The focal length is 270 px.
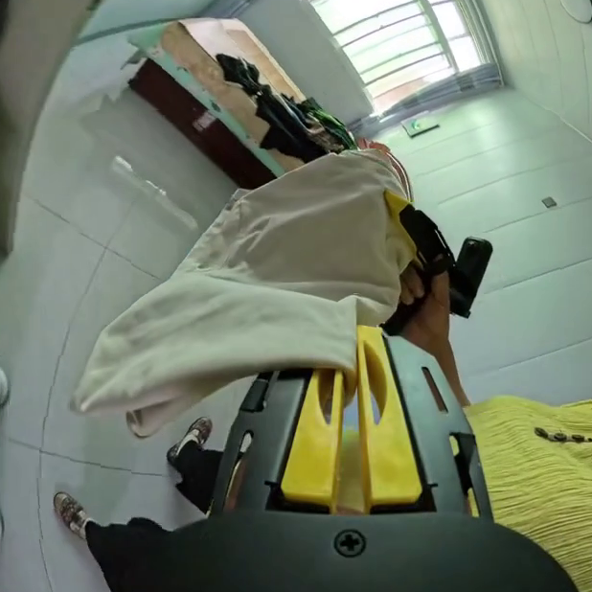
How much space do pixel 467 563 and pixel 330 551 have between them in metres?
0.03

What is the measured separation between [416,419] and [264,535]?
54mm

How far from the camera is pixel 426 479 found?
0.173 feet

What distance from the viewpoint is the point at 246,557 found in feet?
0.12

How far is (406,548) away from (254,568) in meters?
0.03

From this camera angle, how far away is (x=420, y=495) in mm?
50

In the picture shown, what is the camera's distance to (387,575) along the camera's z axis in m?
0.03

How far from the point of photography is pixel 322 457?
0.06 metres

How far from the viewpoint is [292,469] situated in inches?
2.43

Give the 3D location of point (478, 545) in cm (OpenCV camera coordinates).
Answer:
(3.5, 5.1, 3.1)

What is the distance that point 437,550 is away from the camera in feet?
0.11

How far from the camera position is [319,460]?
0.06 m

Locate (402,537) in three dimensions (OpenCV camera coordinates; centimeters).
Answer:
(1.9, 4.8, 3.7)

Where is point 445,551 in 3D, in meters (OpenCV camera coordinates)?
(0.028, 0.051, 0.032)

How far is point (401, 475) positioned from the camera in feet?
0.18
